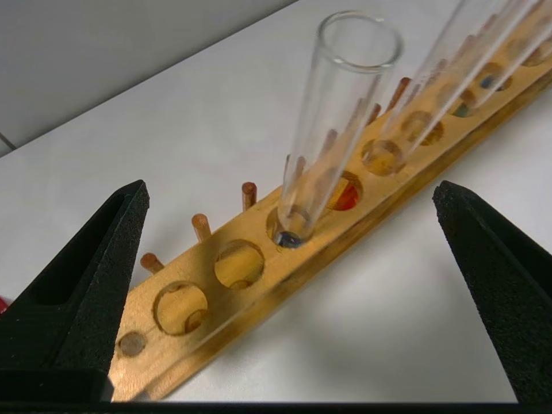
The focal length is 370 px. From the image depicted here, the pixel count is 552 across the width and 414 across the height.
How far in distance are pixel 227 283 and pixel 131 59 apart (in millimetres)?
227

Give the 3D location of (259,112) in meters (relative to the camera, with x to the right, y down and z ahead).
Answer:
(-0.014, -0.079, 0.308)

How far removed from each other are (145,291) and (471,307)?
0.203 meters

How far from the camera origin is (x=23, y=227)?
0.845 feet

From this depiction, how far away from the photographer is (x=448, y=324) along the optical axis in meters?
0.237

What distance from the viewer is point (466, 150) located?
0.939 ft

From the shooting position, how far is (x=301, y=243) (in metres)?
0.167

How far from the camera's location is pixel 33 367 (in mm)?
60

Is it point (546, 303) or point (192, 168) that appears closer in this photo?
point (546, 303)

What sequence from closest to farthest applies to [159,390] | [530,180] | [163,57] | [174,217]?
[159,390] → [174,217] → [530,180] → [163,57]

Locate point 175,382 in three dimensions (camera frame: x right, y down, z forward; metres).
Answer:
(-0.058, 0.100, 0.209)

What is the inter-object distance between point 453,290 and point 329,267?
3.22 inches

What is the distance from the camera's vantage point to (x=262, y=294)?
15.8cm

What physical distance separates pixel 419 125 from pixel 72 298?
174 millimetres

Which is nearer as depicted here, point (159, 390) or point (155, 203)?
point (159, 390)

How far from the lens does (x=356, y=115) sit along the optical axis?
96mm

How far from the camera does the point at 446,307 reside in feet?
0.794

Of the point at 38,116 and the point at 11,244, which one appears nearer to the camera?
the point at 11,244

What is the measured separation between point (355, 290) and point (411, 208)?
0.076 metres

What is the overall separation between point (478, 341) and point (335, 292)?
9.1cm

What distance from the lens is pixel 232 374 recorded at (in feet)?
0.724

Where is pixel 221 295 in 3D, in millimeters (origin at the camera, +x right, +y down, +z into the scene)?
(-23, 37, 155)

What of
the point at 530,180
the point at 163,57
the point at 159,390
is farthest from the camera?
the point at 163,57
